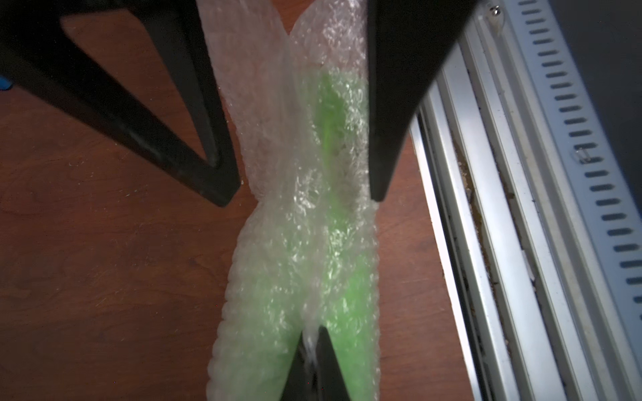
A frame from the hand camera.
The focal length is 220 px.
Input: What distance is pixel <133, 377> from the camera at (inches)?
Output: about 6.8 inches
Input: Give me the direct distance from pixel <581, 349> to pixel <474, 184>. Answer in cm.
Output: about 12.7 centimetres
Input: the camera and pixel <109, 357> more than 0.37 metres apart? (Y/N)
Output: N
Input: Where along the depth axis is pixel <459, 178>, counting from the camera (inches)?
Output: about 7.5 inches
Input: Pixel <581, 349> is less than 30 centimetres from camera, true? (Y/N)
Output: Y
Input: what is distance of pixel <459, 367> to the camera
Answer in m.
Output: about 0.161 metres
